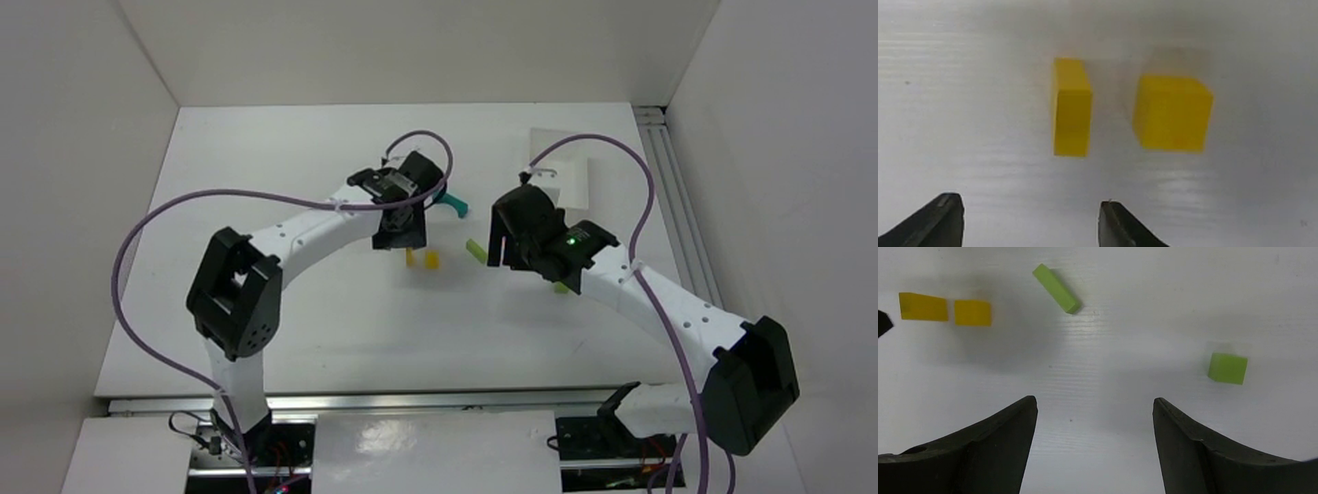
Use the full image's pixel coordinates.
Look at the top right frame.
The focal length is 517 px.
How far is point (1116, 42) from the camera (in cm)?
21.5
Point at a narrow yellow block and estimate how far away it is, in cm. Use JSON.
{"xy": [1073, 106], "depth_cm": 17.4}
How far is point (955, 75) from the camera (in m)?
0.22
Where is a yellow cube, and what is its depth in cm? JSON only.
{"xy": [1173, 113], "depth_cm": 20.1}
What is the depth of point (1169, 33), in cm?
21.4
